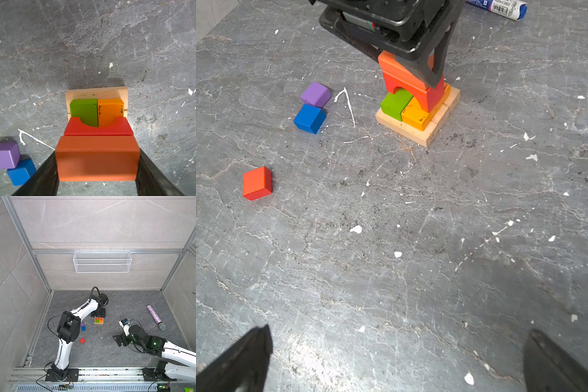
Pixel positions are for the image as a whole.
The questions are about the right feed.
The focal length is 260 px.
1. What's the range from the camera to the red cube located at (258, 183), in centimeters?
31.3
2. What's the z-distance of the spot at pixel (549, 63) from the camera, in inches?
12.1
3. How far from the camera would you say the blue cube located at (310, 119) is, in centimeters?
33.4
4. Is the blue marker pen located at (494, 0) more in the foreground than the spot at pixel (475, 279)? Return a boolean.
false
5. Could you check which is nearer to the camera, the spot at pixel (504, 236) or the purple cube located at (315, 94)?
spot at pixel (504, 236)
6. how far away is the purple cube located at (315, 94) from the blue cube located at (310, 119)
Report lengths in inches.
1.5
